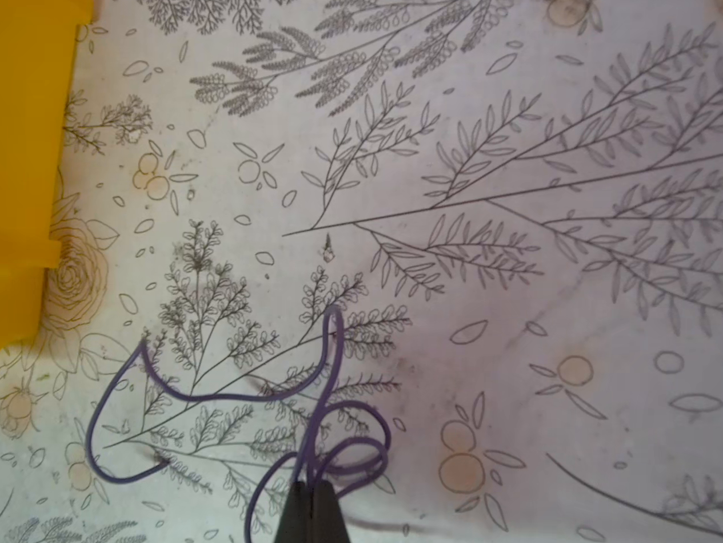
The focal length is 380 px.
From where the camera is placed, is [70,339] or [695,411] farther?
[70,339]

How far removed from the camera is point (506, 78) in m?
0.125

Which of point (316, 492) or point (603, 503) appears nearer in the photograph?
point (316, 492)

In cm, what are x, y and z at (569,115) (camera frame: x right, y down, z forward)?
(5.9, -4.2, 12.2)

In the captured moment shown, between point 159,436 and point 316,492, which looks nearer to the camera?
point 316,492

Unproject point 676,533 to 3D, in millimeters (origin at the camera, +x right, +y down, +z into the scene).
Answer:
(82, 65, 111)

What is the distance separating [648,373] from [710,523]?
0.038 metres

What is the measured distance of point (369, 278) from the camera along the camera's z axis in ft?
0.412

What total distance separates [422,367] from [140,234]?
11.1cm

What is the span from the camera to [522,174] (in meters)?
0.123

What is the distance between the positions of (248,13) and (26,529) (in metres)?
0.205

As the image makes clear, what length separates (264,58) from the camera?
0.135 meters

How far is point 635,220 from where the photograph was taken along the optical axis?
0.118 m

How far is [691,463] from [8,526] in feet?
0.774

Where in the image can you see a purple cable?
[234,396]

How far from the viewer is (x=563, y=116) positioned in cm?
12.3

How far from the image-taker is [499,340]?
120 millimetres

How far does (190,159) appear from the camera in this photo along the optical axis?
0.446ft
